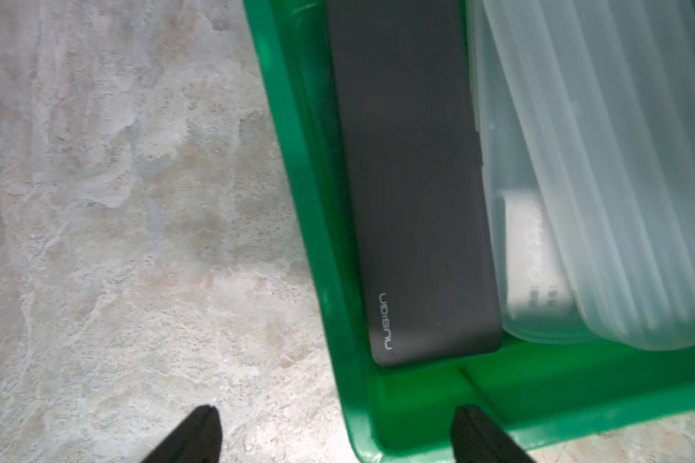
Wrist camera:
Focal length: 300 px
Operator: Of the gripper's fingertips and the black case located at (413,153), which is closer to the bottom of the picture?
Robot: The gripper's fingertips
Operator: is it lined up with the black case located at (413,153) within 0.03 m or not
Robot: No
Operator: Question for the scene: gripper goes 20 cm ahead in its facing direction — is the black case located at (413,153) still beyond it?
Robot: No
